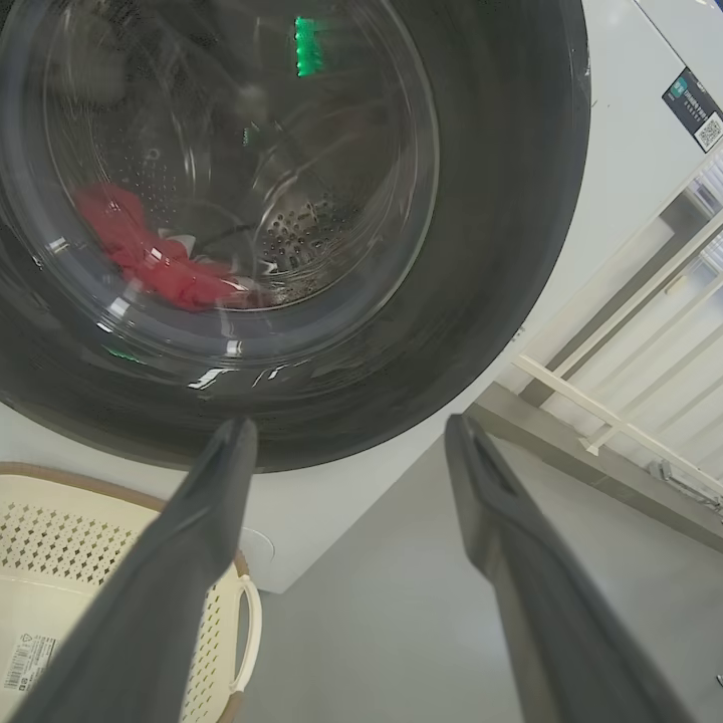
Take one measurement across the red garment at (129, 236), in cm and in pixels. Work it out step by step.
True size ~ 15.7 cm
Edges: (74, 193), (216, 305)
Apparent size = sqrt((216 - 74)**2 + (305 - 193)**2) = 181 px
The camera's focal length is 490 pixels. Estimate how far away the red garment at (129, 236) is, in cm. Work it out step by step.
Distance = focal length * true size / apparent size = 490 * 15.7 / 181 = 42.5 cm
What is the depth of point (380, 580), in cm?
83.0
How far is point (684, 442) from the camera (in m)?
1.97
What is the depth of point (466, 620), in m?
0.89
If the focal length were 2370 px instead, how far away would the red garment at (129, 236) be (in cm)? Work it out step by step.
Distance = focal length * true size / apparent size = 2370 * 15.7 / 181 = 205.6 cm
